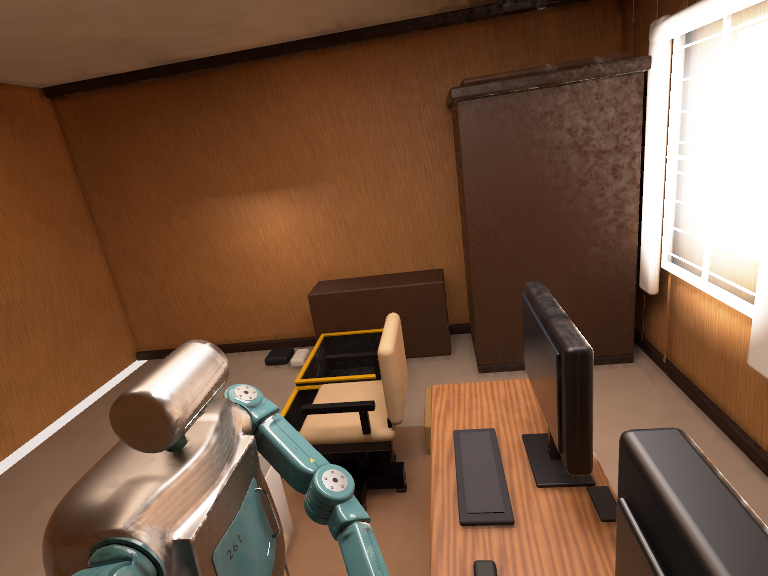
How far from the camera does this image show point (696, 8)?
85.96 inches

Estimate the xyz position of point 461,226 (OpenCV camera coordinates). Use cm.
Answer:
(69.8, -55.4, 396.8)

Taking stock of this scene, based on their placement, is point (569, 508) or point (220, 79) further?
point (220, 79)

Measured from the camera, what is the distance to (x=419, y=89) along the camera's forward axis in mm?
3695

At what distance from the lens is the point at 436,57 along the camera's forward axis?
3605 mm

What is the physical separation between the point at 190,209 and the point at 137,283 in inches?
40.86

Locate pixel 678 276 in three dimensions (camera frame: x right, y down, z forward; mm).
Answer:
(1845, -72, 2760)

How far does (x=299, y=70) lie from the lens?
3.745m

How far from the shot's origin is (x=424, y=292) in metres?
3.736

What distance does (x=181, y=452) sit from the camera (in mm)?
805

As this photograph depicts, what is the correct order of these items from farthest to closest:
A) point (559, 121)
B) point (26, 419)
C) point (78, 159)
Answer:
point (78, 159) > point (26, 419) > point (559, 121)

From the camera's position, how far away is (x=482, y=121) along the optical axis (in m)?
2.940

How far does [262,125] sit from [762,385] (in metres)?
3.954

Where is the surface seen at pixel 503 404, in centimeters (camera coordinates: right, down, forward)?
(50.2, 48.9, 185.0)

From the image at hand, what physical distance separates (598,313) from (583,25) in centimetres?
223.7

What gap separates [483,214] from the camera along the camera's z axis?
10.282 feet

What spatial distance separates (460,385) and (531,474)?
61.7 cm

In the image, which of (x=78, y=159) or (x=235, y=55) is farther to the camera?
(x=78, y=159)

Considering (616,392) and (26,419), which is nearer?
(616,392)

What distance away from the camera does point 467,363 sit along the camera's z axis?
3727 millimetres

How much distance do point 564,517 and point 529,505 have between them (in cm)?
10.1

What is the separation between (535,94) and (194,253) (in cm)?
337.6

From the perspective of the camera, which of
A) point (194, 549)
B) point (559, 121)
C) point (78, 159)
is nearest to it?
point (194, 549)
